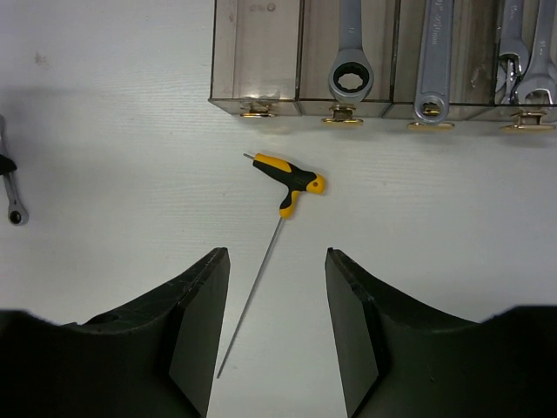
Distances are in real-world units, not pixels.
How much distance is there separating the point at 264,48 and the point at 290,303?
271 mm

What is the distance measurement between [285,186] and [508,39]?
0.25m

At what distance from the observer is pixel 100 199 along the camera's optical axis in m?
0.40

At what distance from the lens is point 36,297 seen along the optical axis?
0.42m

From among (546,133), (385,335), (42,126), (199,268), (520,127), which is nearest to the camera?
(385,335)

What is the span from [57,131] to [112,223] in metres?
0.13

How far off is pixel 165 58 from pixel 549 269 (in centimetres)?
44.8

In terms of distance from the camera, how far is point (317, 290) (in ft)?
1.20

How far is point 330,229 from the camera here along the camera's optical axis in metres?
0.36

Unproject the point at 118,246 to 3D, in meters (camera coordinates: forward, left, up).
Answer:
(0.397, 0.182, -0.046)

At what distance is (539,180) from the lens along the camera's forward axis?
325mm

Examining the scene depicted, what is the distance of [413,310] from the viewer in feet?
0.26

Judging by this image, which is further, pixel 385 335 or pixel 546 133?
pixel 546 133

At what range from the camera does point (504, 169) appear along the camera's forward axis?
32.9 centimetres

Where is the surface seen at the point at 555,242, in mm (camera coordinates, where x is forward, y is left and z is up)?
(326, -270, -34)

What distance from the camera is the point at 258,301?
1.233 ft

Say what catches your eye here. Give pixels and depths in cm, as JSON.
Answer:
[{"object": "yellow-black T-handle driver", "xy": [291, 178], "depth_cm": 34.8}]

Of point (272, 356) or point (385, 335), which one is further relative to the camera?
point (272, 356)
